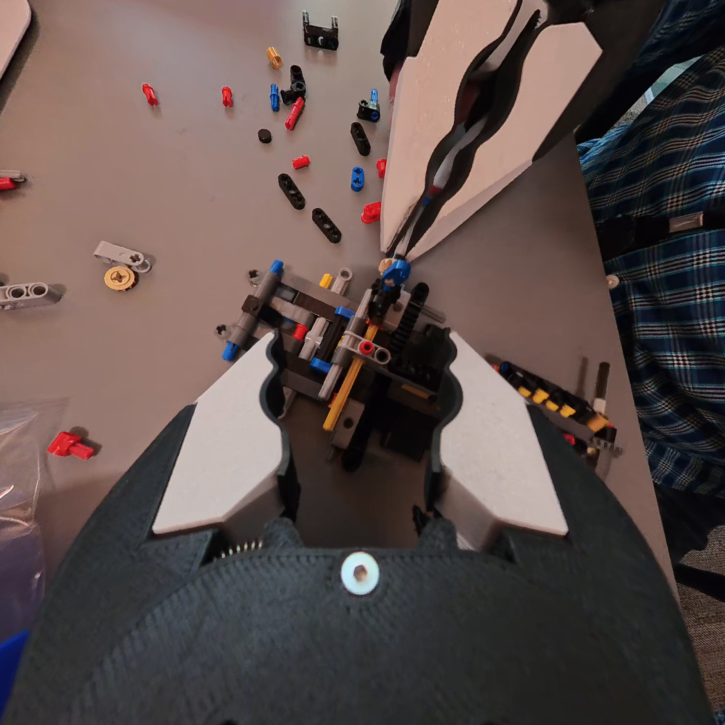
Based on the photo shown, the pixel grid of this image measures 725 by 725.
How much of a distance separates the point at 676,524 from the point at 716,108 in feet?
1.099

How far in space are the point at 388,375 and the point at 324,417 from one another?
0.043m

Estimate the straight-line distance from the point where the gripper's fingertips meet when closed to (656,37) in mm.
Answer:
303

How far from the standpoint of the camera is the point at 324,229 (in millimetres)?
179

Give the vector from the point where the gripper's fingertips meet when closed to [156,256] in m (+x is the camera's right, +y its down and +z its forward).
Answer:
(-0.108, -0.040, 0.008)

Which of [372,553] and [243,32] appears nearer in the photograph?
[372,553]

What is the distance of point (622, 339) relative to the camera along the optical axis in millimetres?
219

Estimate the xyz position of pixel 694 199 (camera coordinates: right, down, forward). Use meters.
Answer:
(0.197, -0.097, 0.181)

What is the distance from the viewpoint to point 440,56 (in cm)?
10.6

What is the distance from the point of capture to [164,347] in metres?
0.150

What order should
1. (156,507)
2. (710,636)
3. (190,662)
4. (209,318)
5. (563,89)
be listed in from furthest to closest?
(710,636)
(209,318)
(563,89)
(156,507)
(190,662)

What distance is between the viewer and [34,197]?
0.154 metres

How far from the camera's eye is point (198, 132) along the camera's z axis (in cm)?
18.2

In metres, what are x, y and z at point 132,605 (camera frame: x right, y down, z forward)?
(-0.037, 0.039, 0.049)

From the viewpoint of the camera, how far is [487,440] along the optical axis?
7.8cm

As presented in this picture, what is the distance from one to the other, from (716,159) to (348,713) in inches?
11.64

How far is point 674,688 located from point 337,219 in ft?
0.672

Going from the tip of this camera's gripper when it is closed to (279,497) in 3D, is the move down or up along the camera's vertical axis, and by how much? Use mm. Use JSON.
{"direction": "down", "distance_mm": 47}

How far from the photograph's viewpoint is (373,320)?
0.442ft

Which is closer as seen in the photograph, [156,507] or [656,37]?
[156,507]

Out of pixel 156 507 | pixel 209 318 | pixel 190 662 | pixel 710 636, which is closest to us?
pixel 190 662

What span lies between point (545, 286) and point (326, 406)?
0.168m

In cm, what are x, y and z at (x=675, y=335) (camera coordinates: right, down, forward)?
(19.4, -1.7, 18.8)

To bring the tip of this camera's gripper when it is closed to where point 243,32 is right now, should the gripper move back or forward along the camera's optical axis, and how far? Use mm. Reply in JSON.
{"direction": "forward", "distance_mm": 55}

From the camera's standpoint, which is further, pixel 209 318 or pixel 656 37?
pixel 656 37

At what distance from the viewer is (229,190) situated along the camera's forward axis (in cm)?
17.7

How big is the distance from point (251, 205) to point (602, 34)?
168 mm
